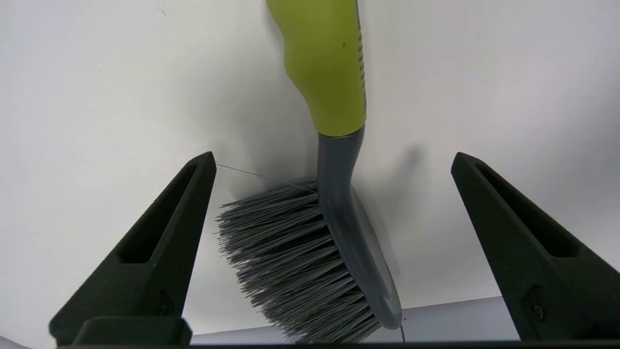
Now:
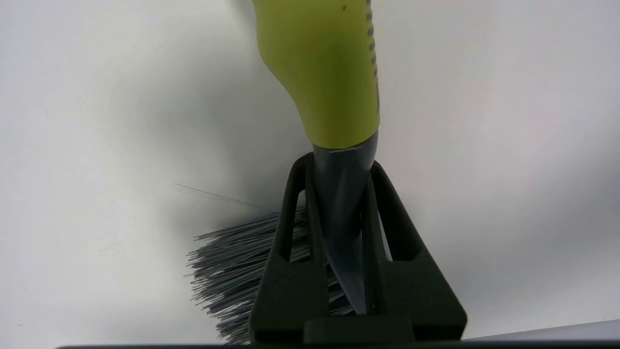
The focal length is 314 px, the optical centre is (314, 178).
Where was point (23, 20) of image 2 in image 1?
[105, 45]
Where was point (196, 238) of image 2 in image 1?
[222, 206]
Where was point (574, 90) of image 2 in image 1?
[518, 84]
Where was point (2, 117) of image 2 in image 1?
[87, 113]
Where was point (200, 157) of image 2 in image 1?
[226, 140]
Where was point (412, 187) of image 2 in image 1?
[394, 164]
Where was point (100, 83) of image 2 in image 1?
[154, 87]
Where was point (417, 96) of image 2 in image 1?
[391, 91]
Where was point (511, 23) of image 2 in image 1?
[458, 34]
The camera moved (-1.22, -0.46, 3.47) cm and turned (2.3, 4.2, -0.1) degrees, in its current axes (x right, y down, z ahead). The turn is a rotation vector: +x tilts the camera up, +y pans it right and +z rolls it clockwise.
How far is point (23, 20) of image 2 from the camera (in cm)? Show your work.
In image 1: (105, 45)
Lens distortion: small
Corrected for the turn = (105, 45) rotated by (-2.3, -4.2, 0.1) degrees = (74, 53)
Parallax in x = 74 - 23 = 51 px
Pixels from centre = 74 - 314 = -240 px
Depth = (focal length × move right - pixels from centre × move ahead) / parallax = (314 × (-1.22) - (-240) × 3.47) / 51 = (-383.08 - (-832.8)) / 51 = 449.72 / 51 = 8.8 cm
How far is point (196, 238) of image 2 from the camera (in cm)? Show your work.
In image 1: (222, 206)
Lens distortion: small
Corrected for the turn = (222, 206) rotated by (-2.3, -4.2, 0.1) degrees = (196, 219)
Parallax in y = 219 - 238 = -19 px
Pixels from centre = 219 - 178 = 41 px
Depth = (focal length × move down - pixels from centre × move ahead) / parallax = (314 × (-0.46) - 41 × 3.47) / (-19) = (-144.44 - 142.27) / (-19) = -286.71 / (-19) = 15.1 cm
